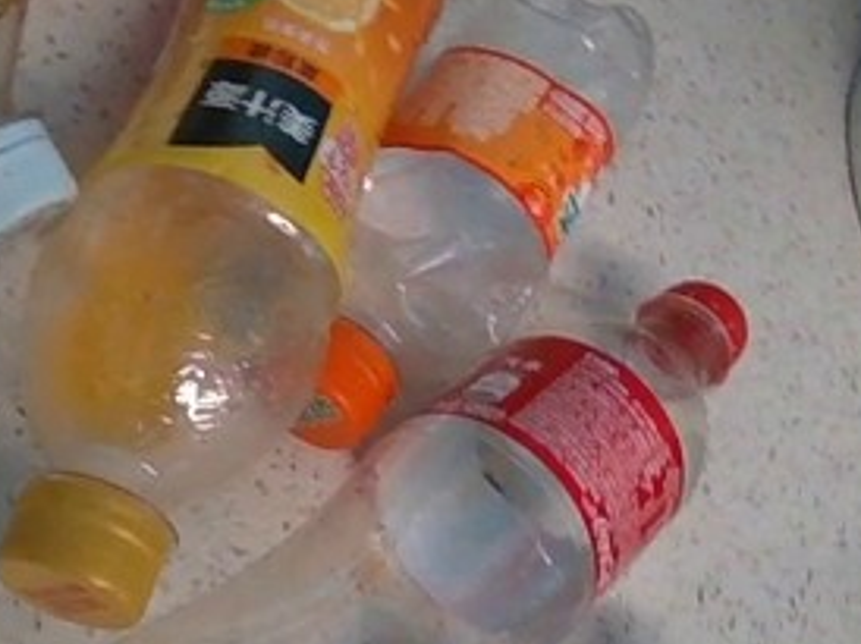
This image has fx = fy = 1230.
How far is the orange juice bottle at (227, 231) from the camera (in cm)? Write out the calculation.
Physical size: about 5.5 cm
Endpoints: (87, 185), (343, 270)
Apparent size = sqrt((343 - 87)^2 + (270 - 185)^2) = 270 px
Distance = focal length * physical size / apparent size = 1230 * 5.5 / 270 = 25.1 cm
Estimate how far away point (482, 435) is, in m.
0.272
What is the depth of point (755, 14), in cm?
51.2
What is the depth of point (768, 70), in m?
0.503
